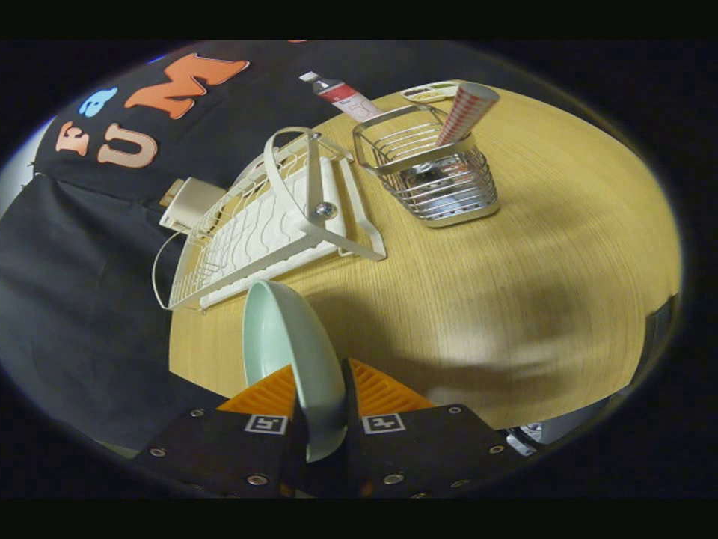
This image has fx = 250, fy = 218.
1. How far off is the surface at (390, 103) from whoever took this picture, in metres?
roughly 0.392 m
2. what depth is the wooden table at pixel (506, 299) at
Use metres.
roughly 0.172 m
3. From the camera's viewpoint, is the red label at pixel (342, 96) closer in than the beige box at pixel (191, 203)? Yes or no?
yes
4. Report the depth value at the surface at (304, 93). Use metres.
roughly 0.506 m
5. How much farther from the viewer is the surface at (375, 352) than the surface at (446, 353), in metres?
roughly 0.040 m
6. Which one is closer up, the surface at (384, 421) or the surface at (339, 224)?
the surface at (384, 421)
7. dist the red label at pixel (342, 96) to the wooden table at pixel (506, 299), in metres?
roughly 0.412 m
